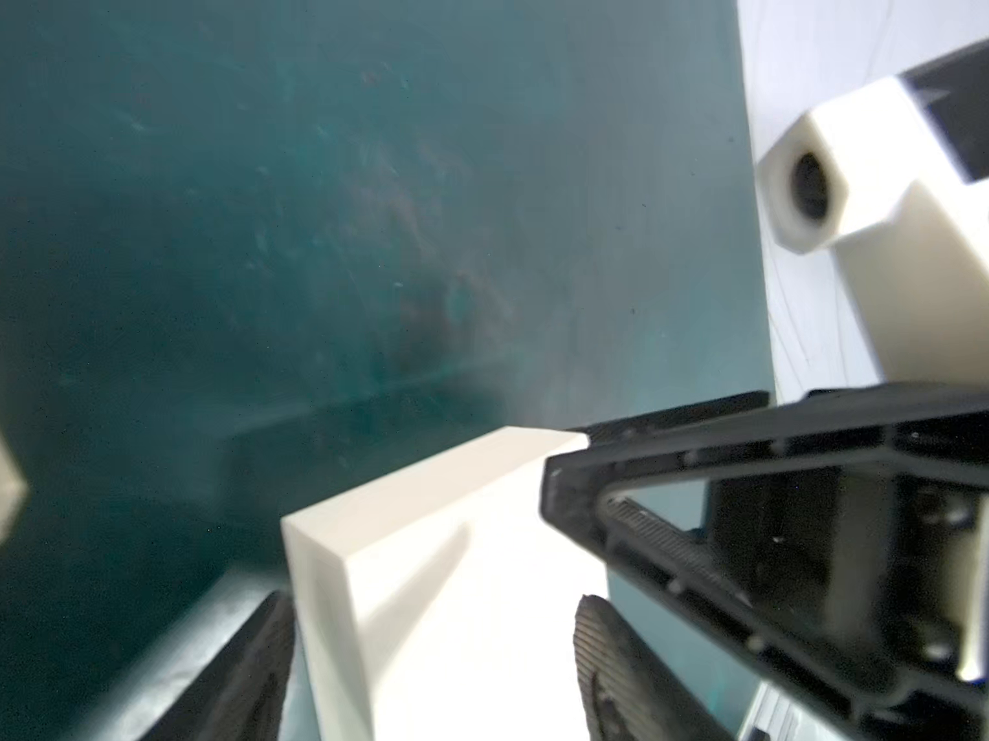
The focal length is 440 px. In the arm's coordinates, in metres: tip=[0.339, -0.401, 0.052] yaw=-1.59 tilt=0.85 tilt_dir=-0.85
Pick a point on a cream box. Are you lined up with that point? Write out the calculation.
Cream box: pixel (411, 537)
Spot straight below the gripper: (436, 620)
Offset right in the picture ≈ -0.008 m
Offset up in the picture ≈ 0.018 m
Picture right, in the arm's axes = (cos(yaw), sin(yaw)) = (cos(-1.59), sin(-1.59)) = (-0.019, -1.000)
Picture up, in the arm's axes = (-sin(yaw), cos(yaw)) = (1.000, -0.019)
Move = offset right * picture right + offset up * picture up = -0.008 * (-0.019, -1.000) + 0.018 * (1.000, -0.019) = (0.018, 0.008) m
Goal = tip + move = (0.339, -0.401) + (0.018, 0.008) = (0.357, -0.393) m
Length of the move = sqrt(0.018^2 + 0.008^2) = 0.01970 m
Lined up (within 0.02 m)? 0.01970 < 0.02, so yes
